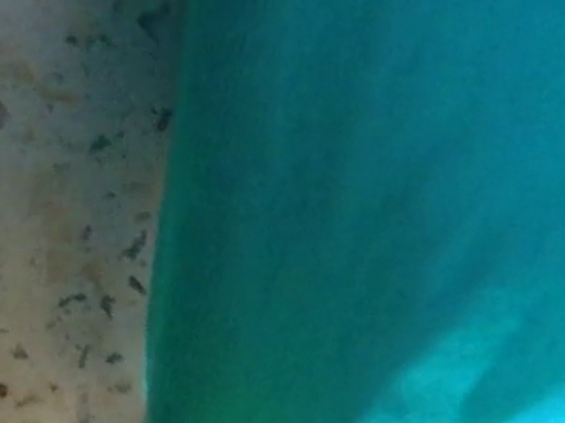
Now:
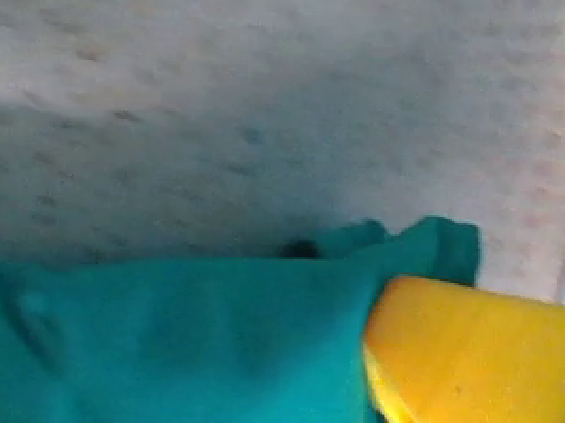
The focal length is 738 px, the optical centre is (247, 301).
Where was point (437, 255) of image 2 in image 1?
moved
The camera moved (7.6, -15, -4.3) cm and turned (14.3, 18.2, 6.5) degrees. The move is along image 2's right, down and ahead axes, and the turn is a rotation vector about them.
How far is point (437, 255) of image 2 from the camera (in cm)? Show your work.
Match in image 1: it moved, so can't triangulate
Depth by eye ~ 16.2 cm
